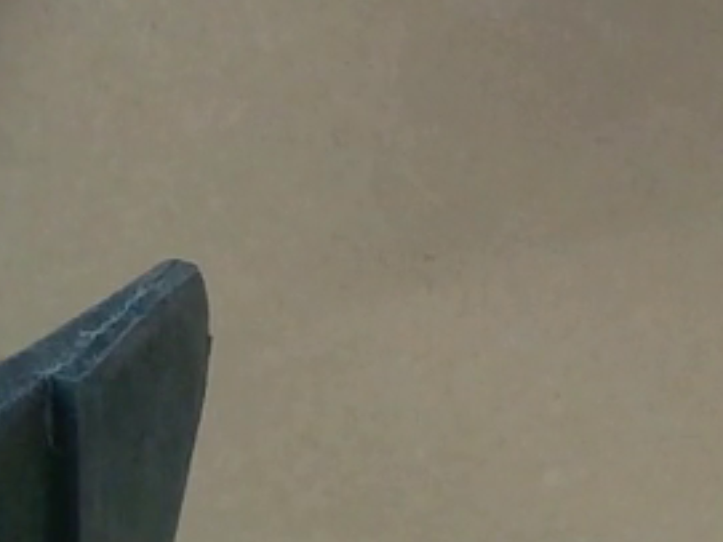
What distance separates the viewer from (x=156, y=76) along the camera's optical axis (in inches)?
8.65

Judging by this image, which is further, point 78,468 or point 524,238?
point 524,238

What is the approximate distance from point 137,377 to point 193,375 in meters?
0.022

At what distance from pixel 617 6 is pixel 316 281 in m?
0.085

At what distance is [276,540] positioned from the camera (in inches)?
10.61

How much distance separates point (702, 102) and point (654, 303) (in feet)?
0.159

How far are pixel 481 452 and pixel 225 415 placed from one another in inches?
2.40

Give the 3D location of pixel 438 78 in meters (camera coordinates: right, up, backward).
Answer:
(0.016, 0.039, -0.233)

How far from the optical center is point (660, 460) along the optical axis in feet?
0.929

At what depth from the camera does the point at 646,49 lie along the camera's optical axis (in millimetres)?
240

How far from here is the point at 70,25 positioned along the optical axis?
8.36 inches

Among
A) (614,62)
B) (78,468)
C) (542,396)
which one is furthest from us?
(542,396)

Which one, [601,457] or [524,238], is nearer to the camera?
[524,238]

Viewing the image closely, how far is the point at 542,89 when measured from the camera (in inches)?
9.42

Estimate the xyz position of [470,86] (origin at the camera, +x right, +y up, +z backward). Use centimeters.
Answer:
(2.3, 3.8, -23.6)

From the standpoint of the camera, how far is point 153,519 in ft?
0.433

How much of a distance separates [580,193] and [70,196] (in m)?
0.106

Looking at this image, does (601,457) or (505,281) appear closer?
(505,281)

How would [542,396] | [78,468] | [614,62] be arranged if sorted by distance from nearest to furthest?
[78,468] → [614,62] → [542,396]

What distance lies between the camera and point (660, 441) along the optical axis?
0.281 m

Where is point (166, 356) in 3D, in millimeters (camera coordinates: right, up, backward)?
(-21, -9, -134)

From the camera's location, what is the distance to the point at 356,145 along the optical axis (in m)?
0.235

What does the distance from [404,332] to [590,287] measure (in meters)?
0.044
